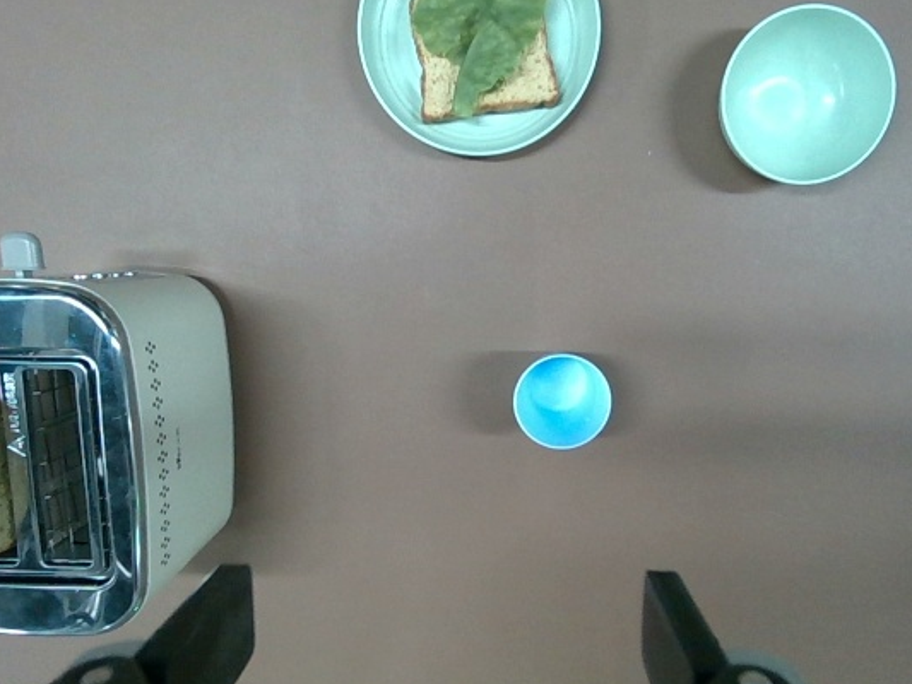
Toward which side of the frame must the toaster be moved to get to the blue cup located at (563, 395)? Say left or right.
right
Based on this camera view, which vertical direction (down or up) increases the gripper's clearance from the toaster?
down
